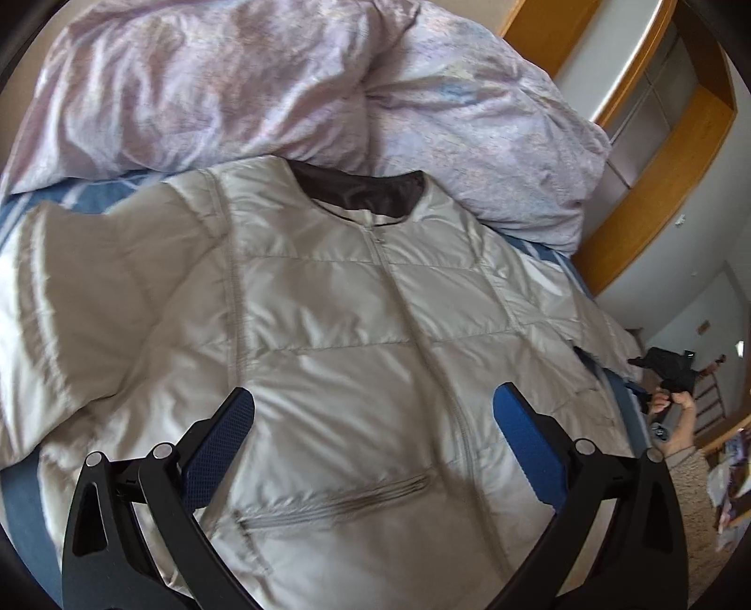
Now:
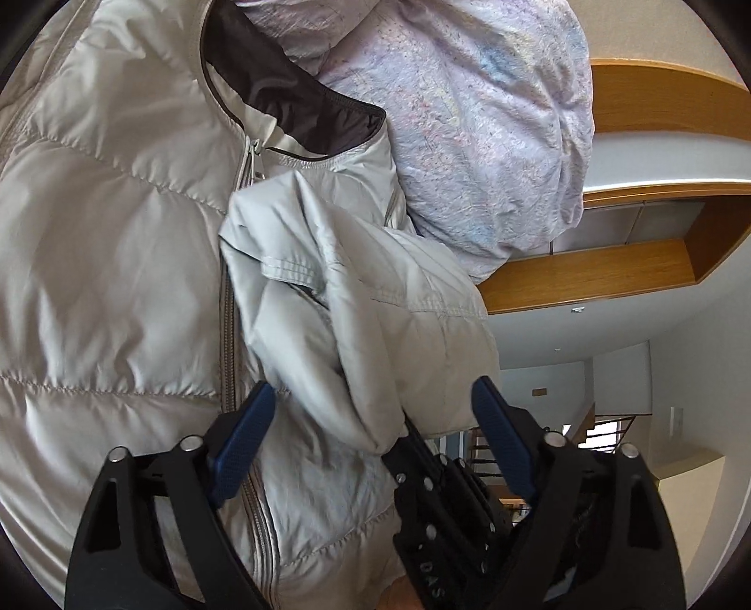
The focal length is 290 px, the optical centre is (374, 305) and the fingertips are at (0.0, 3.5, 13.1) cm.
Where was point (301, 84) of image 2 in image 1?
[367, 184]
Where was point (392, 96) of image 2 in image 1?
[418, 159]
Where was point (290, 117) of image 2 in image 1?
[373, 204]
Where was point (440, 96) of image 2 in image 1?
[443, 139]
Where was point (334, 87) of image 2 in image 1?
[384, 174]
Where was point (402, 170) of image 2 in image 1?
[458, 198]
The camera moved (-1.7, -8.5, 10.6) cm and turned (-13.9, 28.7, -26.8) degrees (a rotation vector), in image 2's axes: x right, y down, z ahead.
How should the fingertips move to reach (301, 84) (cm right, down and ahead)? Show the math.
In image 1: (367, 184)
Lens distortion: too large to triangulate
Depth by eye: about 16.6 cm
Right of the camera: about -5.5 cm
Down from the camera: about -16.5 cm
From the fingertips = (right, down, depth) - fingertips = (-5.5, -16.5, 16.6) - (0.0, 3.5, 13.1) = (-5.5, -20.0, 3.5) cm
Between the fingers? no
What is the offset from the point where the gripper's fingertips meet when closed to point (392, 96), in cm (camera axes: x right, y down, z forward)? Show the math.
In image 1: (418, 159)
Lens distortion: too large to triangulate
Depth by eye: about 22.1 cm
Right of the camera: about 1.6 cm
Down from the camera: about -19.6 cm
From the fingertips = (right, down, depth) - fingertips = (1.6, -19.6, 22.1) - (0.0, 3.5, 13.1) = (1.6, -23.1, 9.0) cm
Between the fingers? no
